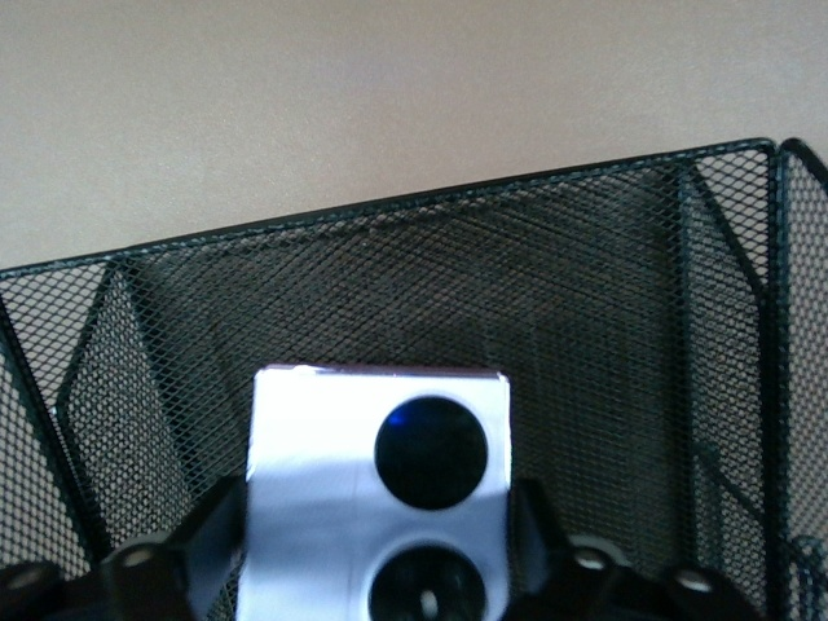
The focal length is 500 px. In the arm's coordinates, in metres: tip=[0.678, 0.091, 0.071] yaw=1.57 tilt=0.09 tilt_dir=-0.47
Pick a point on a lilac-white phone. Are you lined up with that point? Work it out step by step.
Lilac-white phone: at (379, 485)
Spot straight below the gripper: (384, 494)
Error right in the picture ≈ 0.001 m
Error up in the picture ≈ 0.016 m
Picture right, in the arm's axes = (cos(yaw), sin(yaw)) = (cos(1.57), sin(1.57)) = (0.001, 1.000)
Picture up, in the arm's axes = (-sin(yaw), cos(yaw)) = (-1.000, 0.001)
Move = error right × picture right + error up × picture up = 0.001 × (0.001, 1.000) + 0.016 × (-1.000, 0.001) = (-0.016, 0.001) m
Goal = tip + move = (0.678, 0.091) + (-0.016, 0.001) = (0.662, 0.092) m
Length of the move = √((-0.016)² + 0.001²) = 0.016 m
Lined up (within 0.02 m)? 0.016 < 0.02, so yes
